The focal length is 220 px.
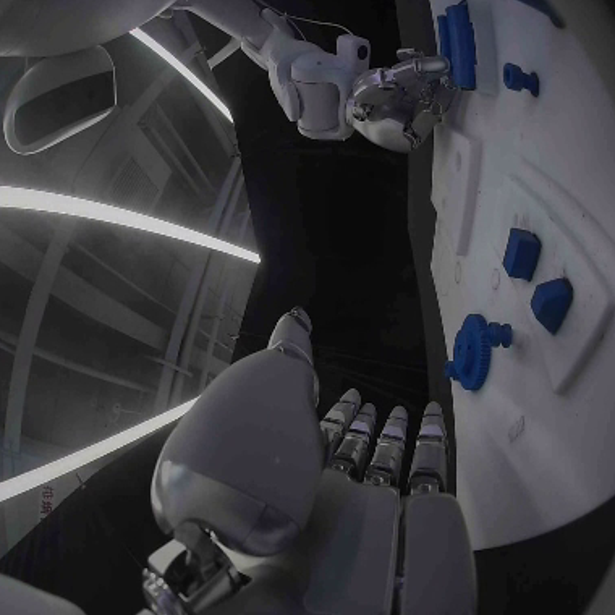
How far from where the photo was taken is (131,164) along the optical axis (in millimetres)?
1612

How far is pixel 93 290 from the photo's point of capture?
1.309 meters

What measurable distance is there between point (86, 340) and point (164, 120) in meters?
2.095

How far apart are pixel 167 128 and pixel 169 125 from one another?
0.038 metres

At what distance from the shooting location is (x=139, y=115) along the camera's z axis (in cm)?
154.9

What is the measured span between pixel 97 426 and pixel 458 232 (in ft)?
8.657

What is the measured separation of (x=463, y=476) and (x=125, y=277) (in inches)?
94.63

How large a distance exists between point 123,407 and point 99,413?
26.6 centimetres

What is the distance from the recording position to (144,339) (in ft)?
5.882

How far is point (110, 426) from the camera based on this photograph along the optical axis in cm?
145.4

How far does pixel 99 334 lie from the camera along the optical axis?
1.402 m

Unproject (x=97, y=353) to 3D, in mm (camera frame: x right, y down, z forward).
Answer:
(-1915, 296, 1385)

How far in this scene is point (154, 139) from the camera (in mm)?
1794

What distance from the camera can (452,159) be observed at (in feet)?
0.655

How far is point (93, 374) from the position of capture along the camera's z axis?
131.0 cm

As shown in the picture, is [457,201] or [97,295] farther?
[97,295]

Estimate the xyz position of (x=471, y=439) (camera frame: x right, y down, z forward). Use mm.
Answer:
(161, 95, 161)

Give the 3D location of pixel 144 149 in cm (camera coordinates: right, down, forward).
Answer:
(-168.4, -142.2, 171.4)

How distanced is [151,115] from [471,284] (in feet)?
9.556
